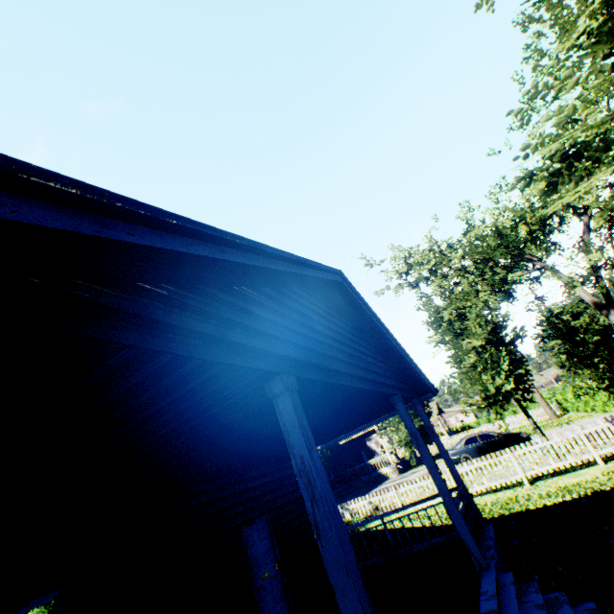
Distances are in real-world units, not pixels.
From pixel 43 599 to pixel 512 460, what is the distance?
15326 millimetres

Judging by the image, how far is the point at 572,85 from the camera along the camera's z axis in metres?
2.86

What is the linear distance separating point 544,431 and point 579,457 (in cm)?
1440

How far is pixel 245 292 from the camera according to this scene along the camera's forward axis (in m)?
3.42

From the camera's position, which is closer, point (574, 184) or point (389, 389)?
point (574, 184)

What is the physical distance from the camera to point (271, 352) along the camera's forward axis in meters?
3.18

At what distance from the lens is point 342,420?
24.7 ft

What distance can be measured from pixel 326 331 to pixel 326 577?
8.67 m

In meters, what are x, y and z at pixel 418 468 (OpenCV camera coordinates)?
(9.57, 13.85, 26.30)

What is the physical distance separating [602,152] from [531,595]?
21.4 ft

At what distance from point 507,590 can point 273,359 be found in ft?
18.7

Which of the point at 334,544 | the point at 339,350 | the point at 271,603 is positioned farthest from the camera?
the point at 271,603

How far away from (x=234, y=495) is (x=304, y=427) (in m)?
6.70

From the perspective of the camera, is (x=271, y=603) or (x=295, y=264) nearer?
(x=295, y=264)

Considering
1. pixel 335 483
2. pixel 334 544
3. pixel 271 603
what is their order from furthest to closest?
pixel 335 483 > pixel 271 603 > pixel 334 544

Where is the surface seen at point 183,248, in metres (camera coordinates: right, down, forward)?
(-0.73, -0.34, 1.82)

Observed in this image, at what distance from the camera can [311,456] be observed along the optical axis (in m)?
2.75

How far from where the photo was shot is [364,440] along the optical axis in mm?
37656

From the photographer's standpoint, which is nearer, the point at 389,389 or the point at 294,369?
the point at 294,369

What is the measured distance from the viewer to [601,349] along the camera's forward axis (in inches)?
543

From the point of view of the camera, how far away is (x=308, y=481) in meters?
2.68

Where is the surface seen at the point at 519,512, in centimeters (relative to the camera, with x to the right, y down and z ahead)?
(719, 696, 1038)

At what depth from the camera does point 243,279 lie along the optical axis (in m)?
3.22
